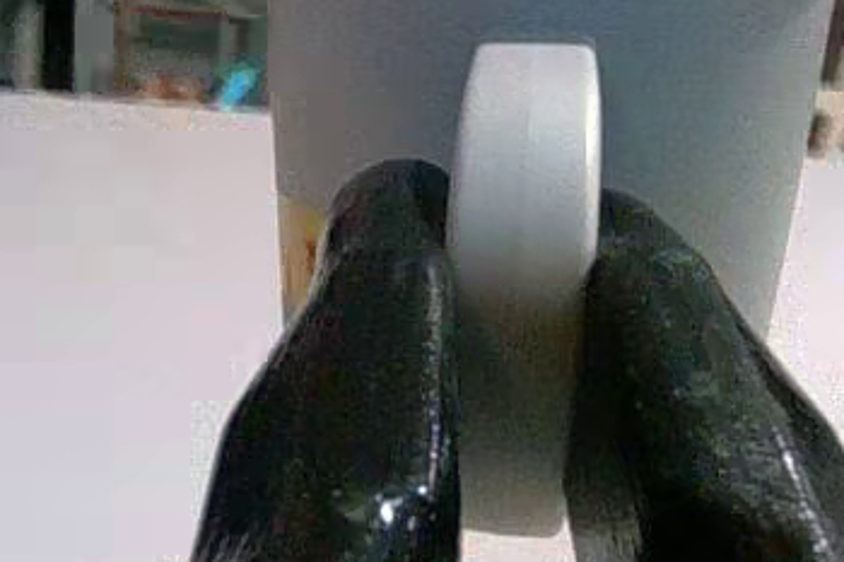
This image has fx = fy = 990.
(1) From the viewpoint of someone looking back toward the camera, is the mug at (558, 34) on their right or left?
Solution: left
(2) Which vertical edge of the frame is not the closest one to the mug at (558, 34), left or right?
Solution: left
